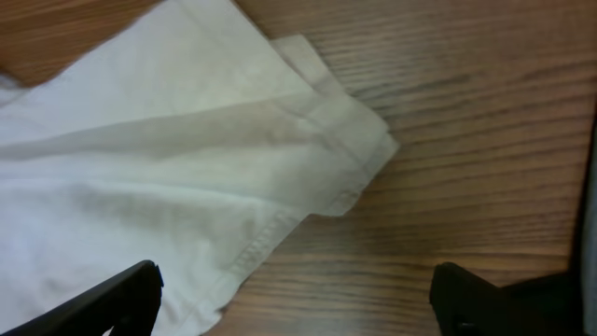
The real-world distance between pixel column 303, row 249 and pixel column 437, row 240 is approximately 0.097 m.
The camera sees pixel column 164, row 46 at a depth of 0.237 m.
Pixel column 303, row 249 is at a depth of 0.233 m.
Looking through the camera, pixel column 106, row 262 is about 0.269 m away.
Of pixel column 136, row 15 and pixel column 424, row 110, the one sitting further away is pixel column 136, row 15.
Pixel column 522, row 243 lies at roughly 0.203 m from the camera.
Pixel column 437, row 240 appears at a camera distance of 0.214 m.
